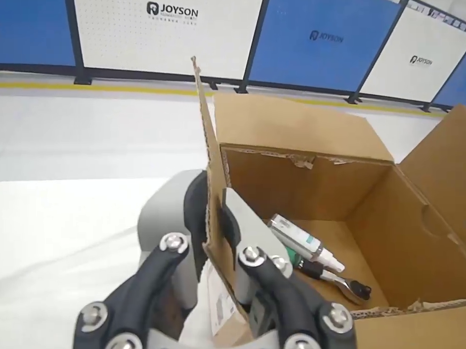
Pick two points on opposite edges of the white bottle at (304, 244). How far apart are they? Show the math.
Actual span ~ 14.2 cm
Opposite edges: (269, 221), (343, 270)
Apparent span = sqrt((343 - 269)**2 + (270 - 221)**2) = 89 px
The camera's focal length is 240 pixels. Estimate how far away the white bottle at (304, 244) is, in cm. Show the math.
Depth = focal length * actual span / apparent span = 240 * 14.2 / 89 = 38.3 cm
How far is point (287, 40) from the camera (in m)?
2.296
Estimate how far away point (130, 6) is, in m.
1.808
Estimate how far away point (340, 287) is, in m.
0.387
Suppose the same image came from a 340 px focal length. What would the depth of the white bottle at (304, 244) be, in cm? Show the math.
Depth = focal length * actual span / apparent span = 340 * 14.2 / 89 = 54.2 cm
